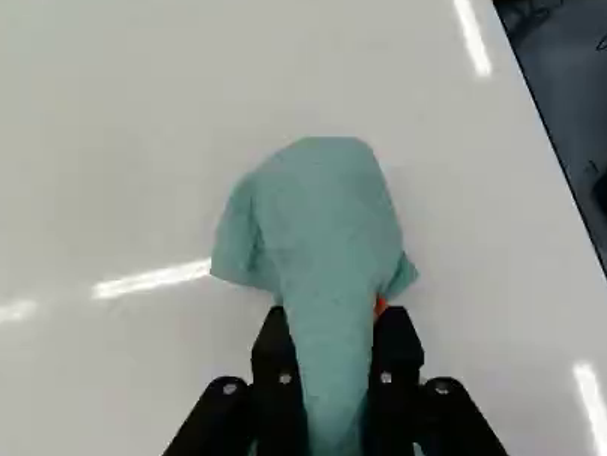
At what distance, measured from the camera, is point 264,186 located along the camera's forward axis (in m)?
0.192

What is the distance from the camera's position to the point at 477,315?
0.233 m

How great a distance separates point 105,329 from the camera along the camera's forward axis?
0.263 metres

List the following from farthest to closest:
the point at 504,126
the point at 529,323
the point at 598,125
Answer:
1. the point at 598,125
2. the point at 504,126
3. the point at 529,323

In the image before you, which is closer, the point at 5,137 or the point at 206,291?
the point at 206,291

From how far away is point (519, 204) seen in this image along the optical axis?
0.805 feet

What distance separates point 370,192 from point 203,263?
0.135 metres

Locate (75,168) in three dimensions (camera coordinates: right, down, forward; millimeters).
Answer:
(-177, -46, 295)

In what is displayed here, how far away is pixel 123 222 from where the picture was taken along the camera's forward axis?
0.279 metres

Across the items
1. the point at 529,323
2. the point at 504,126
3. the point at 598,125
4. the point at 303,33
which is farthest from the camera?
the point at 598,125

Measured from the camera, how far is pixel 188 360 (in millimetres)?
249

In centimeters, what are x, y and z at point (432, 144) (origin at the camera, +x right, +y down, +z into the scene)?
(9.7, -6.2, 26.4)

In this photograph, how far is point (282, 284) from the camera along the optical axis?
17.0cm

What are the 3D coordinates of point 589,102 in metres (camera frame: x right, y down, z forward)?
(0.853, -0.374, 0.999)

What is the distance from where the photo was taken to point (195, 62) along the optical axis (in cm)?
30.2

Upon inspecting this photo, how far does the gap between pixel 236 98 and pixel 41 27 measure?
0.194 meters

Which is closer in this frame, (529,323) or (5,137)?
(529,323)

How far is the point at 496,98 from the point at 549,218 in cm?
9.9

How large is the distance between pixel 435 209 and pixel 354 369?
0.162 m

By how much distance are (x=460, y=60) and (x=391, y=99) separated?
64mm

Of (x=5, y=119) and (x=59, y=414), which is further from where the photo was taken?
(x=5, y=119)

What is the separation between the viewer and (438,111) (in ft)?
0.882

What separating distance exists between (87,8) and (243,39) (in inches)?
5.74
